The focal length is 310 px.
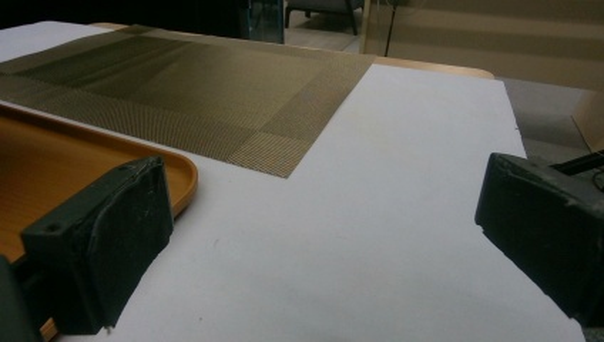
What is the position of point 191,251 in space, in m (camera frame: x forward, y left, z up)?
(0.170, 0.061, -0.045)

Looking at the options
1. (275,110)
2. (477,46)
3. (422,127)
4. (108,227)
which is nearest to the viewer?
(108,227)

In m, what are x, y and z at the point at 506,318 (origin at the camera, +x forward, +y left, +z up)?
(0.139, -0.092, -0.067)

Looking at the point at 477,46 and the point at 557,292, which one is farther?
the point at 477,46

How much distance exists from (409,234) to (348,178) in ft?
0.194

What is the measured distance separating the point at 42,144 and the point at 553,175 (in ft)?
1.064

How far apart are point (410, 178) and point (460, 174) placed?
0.038 m

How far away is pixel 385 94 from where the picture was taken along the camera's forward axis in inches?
13.24

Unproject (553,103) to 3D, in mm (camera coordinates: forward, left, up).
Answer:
(1900, -1558, 417)

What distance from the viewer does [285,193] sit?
20.8 cm

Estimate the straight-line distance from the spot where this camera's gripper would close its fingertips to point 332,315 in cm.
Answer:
6.6

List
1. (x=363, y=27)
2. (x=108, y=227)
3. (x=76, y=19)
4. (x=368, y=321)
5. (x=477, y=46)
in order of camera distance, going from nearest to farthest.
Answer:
1. (x=108, y=227)
2. (x=368, y=321)
3. (x=76, y=19)
4. (x=477, y=46)
5. (x=363, y=27)

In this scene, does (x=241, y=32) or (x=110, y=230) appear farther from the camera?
(x=241, y=32)

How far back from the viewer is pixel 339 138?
263 mm

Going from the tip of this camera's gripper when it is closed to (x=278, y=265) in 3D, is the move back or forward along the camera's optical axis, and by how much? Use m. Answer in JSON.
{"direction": "forward", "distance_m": 0.050}

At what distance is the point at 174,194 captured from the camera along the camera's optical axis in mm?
200

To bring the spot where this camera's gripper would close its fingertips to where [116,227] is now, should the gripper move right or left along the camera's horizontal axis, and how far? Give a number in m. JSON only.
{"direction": "left", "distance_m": 0.047}

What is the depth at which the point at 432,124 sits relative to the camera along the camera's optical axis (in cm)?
28.2

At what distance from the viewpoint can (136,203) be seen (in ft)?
0.229

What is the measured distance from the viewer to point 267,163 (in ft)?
0.769

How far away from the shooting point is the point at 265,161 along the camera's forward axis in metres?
0.237

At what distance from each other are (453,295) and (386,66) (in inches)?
12.99

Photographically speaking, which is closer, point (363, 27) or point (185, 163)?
point (185, 163)

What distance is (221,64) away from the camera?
0.411 metres

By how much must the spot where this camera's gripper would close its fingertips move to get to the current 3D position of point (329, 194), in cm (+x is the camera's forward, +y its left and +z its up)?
(9.5, -1.0, -0.9)

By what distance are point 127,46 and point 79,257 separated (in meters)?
0.529

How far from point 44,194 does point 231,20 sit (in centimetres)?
151.2
